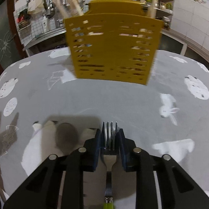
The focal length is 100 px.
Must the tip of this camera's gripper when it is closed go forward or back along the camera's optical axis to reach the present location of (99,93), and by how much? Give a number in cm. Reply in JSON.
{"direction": "forward", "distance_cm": 4.6}

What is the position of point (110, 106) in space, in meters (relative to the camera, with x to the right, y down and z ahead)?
(0.009, 0.003, 0.157)

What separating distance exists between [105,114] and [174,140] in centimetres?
11.7

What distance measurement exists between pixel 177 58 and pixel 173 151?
12.65 inches

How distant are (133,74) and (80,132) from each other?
13.8 cm

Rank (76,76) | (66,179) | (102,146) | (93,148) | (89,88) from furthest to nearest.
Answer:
(76,76) > (89,88) > (102,146) > (93,148) > (66,179)

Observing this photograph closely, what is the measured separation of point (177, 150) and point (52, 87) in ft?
0.849

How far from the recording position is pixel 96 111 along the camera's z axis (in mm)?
153

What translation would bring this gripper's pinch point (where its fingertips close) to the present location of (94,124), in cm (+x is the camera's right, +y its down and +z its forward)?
(-2.2, -1.0, 1.2)

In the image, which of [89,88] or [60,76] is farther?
[60,76]

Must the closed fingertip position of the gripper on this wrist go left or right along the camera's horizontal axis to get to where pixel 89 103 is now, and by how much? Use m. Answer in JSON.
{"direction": "left", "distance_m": 0.032}

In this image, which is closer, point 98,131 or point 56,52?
point 98,131

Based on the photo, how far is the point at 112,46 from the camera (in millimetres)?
138

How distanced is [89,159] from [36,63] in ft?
1.188

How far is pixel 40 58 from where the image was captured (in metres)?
0.285

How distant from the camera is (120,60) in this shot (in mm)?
156

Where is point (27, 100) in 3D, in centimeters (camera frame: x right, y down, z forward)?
(-17.5, -1.0, 17.4)

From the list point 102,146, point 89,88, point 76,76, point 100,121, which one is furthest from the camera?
point 76,76

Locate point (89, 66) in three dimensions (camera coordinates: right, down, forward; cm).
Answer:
(-2.9, -7.2, 17.7)

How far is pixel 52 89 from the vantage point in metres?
0.185

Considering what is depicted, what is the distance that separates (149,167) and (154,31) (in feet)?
0.535

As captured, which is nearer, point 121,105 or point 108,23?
point 108,23

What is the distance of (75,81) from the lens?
0.197 m

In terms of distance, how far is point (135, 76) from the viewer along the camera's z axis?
17.6cm

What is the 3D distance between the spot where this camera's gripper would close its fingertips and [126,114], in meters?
0.039

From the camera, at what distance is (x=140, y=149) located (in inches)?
2.92

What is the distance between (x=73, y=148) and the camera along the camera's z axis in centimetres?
12.1
